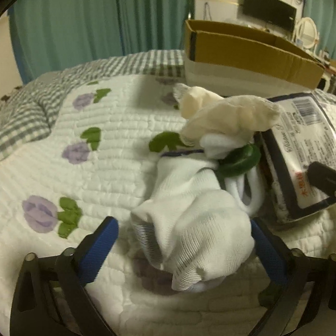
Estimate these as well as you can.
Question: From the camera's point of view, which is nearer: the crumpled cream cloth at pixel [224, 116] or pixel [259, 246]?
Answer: pixel [259, 246]

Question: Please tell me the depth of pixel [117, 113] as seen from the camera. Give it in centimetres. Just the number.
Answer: 20.8

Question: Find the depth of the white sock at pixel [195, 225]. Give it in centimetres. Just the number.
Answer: 8.1

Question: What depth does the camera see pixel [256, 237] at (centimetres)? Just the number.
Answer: 8.1

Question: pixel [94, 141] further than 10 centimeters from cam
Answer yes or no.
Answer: Yes.

